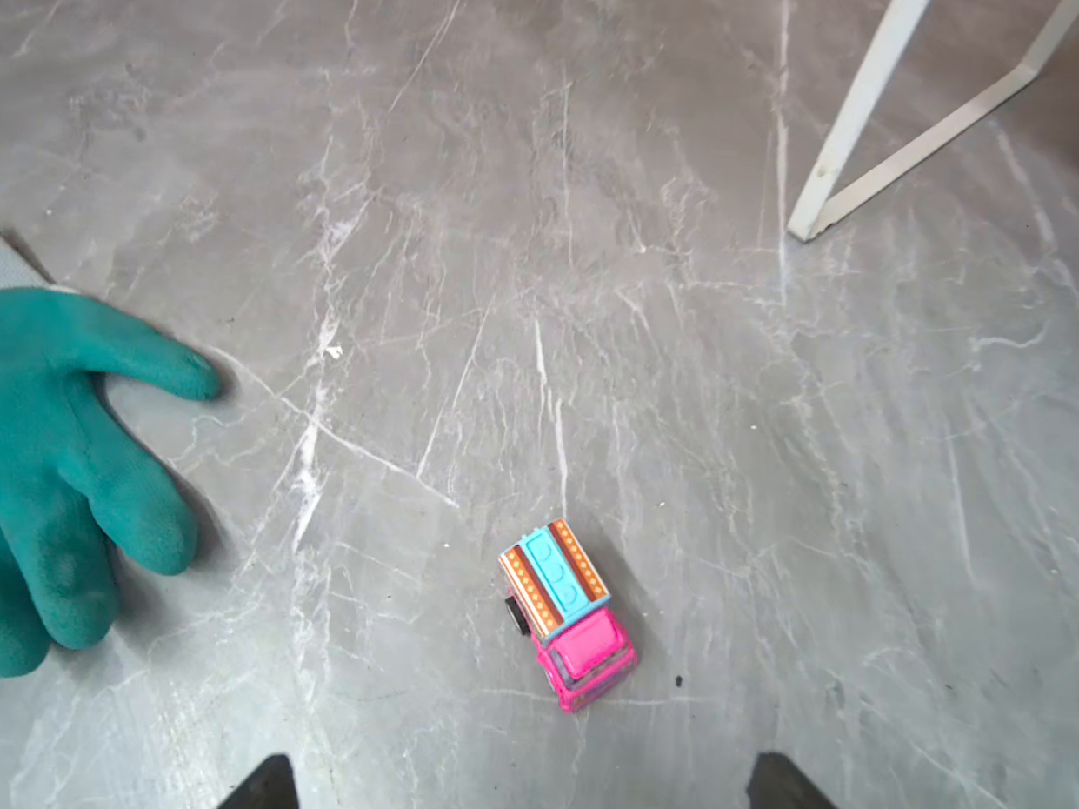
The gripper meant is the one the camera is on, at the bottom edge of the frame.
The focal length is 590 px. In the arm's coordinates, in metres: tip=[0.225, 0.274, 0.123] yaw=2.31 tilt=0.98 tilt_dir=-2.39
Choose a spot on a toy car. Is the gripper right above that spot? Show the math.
Toy car: pixel (557, 591)
Going straight down, the gripper lands at: (523, 791)
Offset right in the picture ≈ 0.012 m
Offset up in the picture ≈ 0.050 m
Picture right, in the arm's axes = (cos(yaw), sin(yaw)) = (cos(2.31), sin(2.31)) = (-0.674, 0.739)
Picture up, in the arm's axes = (-sin(yaw), cos(yaw)) = (-0.739, -0.674)
Move = offset right × picture right + offset up × picture up = 0.012 × (-0.674, 0.739) + 0.050 × (-0.739, -0.674) = (-0.045, -0.025) m
Goal = tip + move = (0.225, 0.274) + (-0.045, -0.025) = (0.180, 0.249) m
Length of the move = √((-0.045)² + (-0.025)²) = 0.051 m
Lined up (within 0.02 m)? 0.051 ≥ 0.02, so no
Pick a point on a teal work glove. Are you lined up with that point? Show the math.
Teal work glove: pixel (1, 464)
Going straight down, the gripper lands at: (523, 791)
Offset right in the picture ≈ -0.194 m
Offset up in the picture ≈ 0.102 m
Picture right, in the arm's axes = (cos(yaw), sin(yaw)) = (cos(2.31), sin(2.31)) = (-0.674, 0.739)
Picture up, in the arm's axes = (-sin(yaw), cos(yaw)) = (-0.739, -0.674)
Move = offset right × picture right + offset up × picture up = -0.194 × (-0.674, 0.739) + 0.102 × (-0.739, -0.674) = (0.055, -0.212) m
Goal = tip + move = (0.225, 0.274) + (0.055, -0.212) = (0.280, 0.062) m
Length of the move = √(0.055² + (-0.212)²) = 0.219 m
Lined up (within 0.02 m)? 0.219 ≥ 0.02, so no
